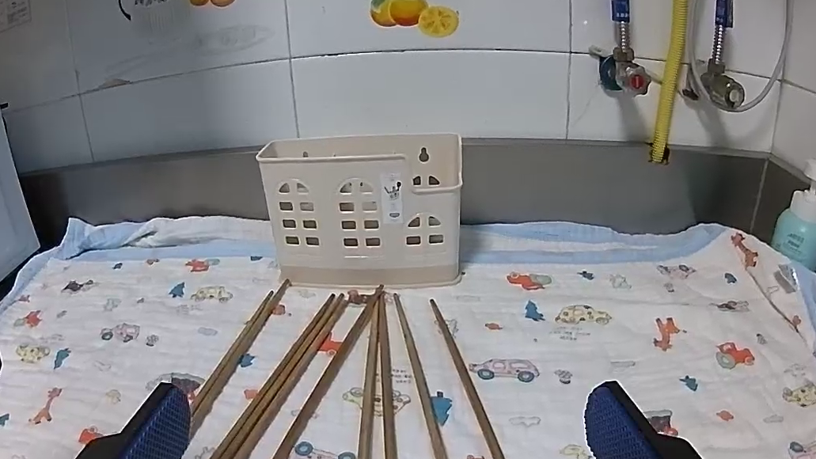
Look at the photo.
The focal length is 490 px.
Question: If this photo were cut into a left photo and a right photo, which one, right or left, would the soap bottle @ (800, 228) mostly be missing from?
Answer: left

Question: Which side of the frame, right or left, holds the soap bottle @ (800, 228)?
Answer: right

